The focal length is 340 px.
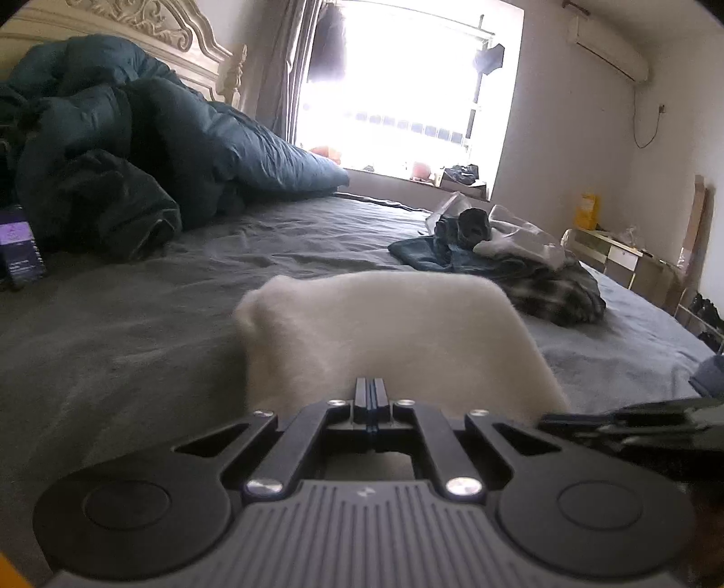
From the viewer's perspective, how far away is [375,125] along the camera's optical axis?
2.497 m

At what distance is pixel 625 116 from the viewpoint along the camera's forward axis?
5.939 feet

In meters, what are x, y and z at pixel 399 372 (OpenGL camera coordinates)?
(0.018, -0.034, -0.178)

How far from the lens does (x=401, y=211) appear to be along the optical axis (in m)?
1.353

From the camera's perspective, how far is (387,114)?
2.468 m

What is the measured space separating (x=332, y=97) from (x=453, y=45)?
124.2 centimetres

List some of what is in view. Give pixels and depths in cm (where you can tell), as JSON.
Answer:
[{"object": "grey bed sheet", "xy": [135, 325], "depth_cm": 25.5}, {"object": "low desk", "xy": [624, 257], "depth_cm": 163.5}, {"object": "white fluffy garment", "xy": [384, 334], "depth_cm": 19.8}, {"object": "bright window", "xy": [407, 90]}, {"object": "crumpled teal duvet", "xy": [135, 135], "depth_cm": 45.7}]

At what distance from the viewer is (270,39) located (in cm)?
165.4

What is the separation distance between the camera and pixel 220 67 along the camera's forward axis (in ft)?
4.196

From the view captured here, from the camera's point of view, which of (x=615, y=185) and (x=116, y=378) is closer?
(x=116, y=378)

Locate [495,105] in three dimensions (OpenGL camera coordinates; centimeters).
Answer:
(101.7, 159.0, -214.6)

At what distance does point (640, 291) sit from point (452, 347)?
216.0cm

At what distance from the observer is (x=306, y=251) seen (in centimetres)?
59.6

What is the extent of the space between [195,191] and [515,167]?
87.03 inches

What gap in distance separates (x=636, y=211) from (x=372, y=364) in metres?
2.865

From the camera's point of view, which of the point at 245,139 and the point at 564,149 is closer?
the point at 245,139

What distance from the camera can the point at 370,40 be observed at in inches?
82.85

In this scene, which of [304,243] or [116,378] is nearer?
[116,378]
